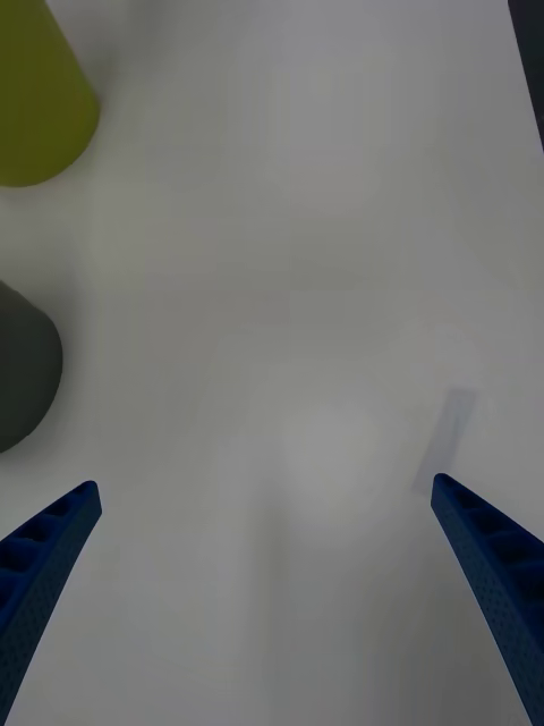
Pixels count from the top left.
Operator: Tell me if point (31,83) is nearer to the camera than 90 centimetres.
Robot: yes
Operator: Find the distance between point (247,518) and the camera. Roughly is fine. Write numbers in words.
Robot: thirty-four centimetres
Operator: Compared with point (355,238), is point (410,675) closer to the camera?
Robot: yes
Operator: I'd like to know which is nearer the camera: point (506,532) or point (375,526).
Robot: point (506,532)
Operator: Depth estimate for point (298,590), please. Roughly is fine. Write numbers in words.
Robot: thirty-one centimetres
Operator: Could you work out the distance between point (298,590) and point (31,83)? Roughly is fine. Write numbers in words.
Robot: forty-nine centimetres
